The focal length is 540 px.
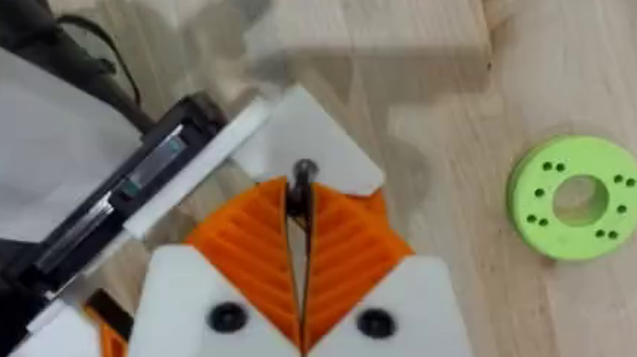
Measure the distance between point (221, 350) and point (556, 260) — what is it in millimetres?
350

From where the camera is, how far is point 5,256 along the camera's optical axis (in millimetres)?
1438

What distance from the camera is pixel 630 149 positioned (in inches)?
15.47

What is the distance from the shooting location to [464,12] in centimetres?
37.3

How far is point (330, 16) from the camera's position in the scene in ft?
1.227

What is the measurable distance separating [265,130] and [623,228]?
0.969ft

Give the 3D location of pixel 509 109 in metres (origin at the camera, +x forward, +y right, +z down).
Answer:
(0.387, 0.134, -0.049)

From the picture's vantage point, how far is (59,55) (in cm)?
20.3

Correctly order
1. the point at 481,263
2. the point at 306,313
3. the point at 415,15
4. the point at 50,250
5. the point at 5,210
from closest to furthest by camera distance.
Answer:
1. the point at 306,313
2. the point at 5,210
3. the point at 50,250
4. the point at 415,15
5. the point at 481,263

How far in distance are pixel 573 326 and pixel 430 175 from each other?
0.164 meters

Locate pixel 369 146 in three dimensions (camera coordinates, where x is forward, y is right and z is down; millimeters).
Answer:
(392, 37, -23)

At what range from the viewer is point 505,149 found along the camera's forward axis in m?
0.393

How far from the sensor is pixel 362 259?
0.163 meters

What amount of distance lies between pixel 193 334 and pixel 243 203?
5.9cm

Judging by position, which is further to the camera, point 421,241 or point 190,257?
point 421,241

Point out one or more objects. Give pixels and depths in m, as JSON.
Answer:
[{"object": "screw", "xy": [299, 196], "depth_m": 0.188}]

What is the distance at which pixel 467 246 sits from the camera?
1.337ft

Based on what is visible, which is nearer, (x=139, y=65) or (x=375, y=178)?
(x=375, y=178)
